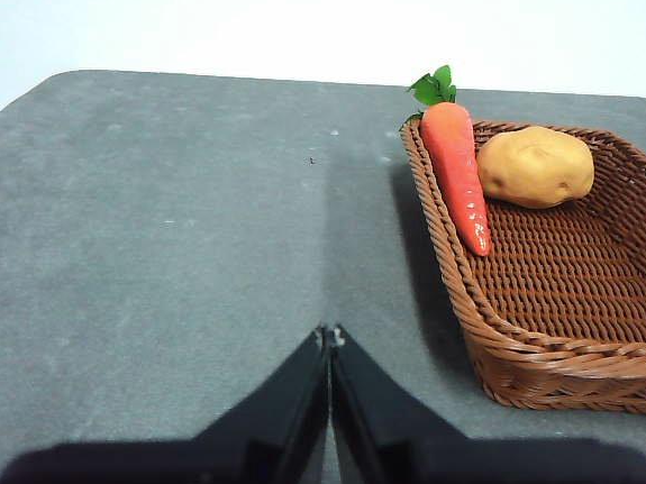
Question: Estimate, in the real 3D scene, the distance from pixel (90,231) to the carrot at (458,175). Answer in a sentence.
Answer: As the crow flies, pixel (90,231) to the carrot at (458,175) is 27 cm.

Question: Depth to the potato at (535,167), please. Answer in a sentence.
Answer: The image puts the potato at (535,167) at a depth of 38 cm.

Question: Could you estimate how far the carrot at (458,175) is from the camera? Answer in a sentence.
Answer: By my estimate, the carrot at (458,175) is 37 cm from the camera.

